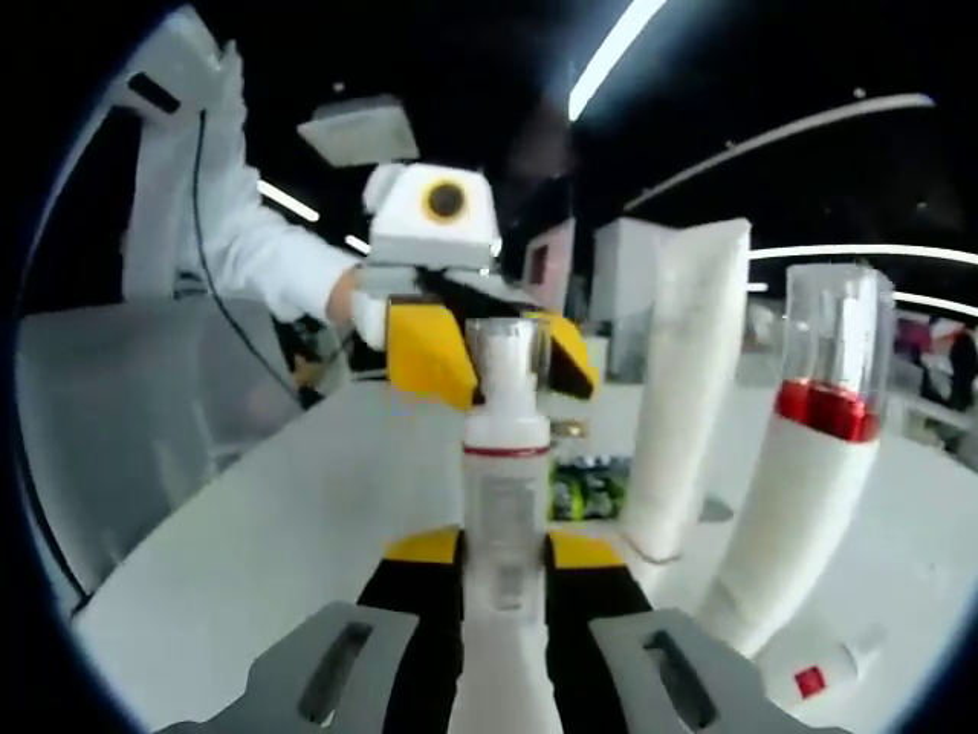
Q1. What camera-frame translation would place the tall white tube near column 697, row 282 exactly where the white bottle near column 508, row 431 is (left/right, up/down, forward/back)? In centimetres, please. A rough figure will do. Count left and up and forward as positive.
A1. [8, -6, -3]

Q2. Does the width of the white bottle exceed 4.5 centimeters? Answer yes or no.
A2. no

